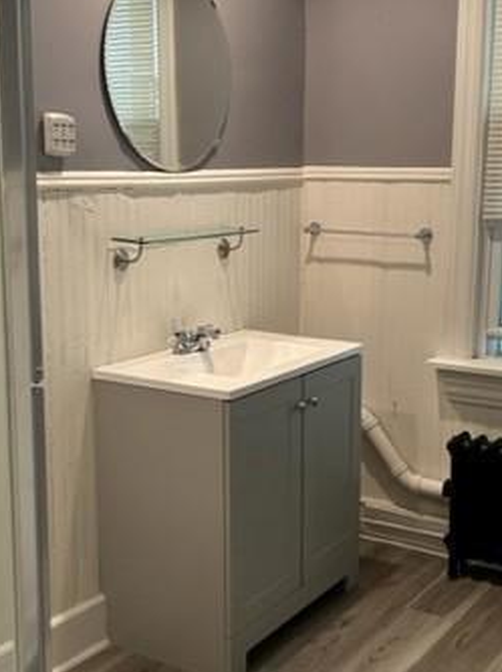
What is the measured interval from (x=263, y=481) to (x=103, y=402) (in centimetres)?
50

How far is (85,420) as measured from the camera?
2734mm

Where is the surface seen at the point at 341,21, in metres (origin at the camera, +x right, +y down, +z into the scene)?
(0.33, -1.13, 3.43)

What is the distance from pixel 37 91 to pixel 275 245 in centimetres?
119

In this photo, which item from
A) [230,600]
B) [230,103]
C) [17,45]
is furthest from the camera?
[230,103]

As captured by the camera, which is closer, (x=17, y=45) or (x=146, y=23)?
(x=17, y=45)

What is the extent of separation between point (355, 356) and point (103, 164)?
3.20 ft

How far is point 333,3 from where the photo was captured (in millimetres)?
3440

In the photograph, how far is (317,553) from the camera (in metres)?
2.96

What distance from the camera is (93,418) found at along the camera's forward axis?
2.75 m

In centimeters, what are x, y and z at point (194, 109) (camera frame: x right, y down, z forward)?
(-17, -71, 302)

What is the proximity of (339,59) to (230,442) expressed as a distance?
1.64 m

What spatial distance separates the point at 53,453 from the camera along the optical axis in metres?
2.65

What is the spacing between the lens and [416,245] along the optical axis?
11.1ft

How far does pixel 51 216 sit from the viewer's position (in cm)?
256

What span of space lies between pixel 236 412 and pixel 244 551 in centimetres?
40

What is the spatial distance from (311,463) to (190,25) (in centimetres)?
139

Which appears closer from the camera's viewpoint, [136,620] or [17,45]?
[17,45]

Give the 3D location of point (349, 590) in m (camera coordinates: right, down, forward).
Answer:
(0.33, 0.85, 3.18)

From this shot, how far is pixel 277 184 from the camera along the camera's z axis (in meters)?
3.45

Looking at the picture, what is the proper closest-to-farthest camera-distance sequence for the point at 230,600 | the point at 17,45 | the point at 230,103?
the point at 17,45 < the point at 230,600 < the point at 230,103

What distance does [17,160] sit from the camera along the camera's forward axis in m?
1.55

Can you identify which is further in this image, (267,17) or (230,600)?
(267,17)
